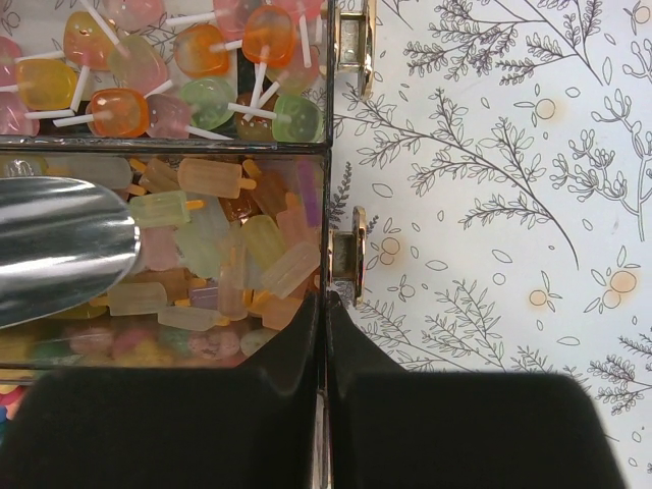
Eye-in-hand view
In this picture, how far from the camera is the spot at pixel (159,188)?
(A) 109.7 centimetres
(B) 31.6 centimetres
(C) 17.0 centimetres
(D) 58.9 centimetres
C
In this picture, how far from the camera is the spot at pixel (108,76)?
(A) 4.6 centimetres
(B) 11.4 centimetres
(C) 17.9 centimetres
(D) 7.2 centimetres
C
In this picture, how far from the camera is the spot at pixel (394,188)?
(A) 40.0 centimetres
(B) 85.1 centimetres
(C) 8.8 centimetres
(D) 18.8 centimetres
D
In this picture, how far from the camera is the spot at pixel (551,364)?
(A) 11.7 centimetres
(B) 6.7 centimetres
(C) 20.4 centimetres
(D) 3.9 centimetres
C
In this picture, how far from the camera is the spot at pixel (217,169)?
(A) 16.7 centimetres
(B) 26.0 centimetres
A
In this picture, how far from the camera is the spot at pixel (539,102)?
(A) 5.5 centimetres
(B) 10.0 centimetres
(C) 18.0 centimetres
C
